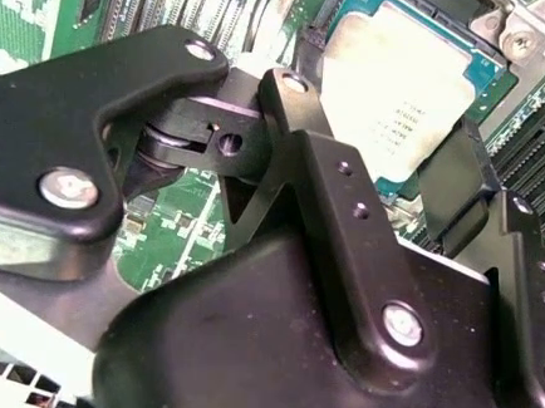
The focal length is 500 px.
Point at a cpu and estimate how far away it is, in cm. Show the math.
Pixel: (410, 74)
Endpoints: (329, 26), (447, 133)
Span in pixels = sqrt((447 - 329)^2 + (133 - 26)^2) = 159 px
Actual span: about 4.2 cm
Distance = focal length * actual span / span in pixels = 500 * 4.2 / 159 = 13.2 cm
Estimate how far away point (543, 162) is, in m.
0.159
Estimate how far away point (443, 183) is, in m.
0.129
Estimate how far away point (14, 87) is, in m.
0.067
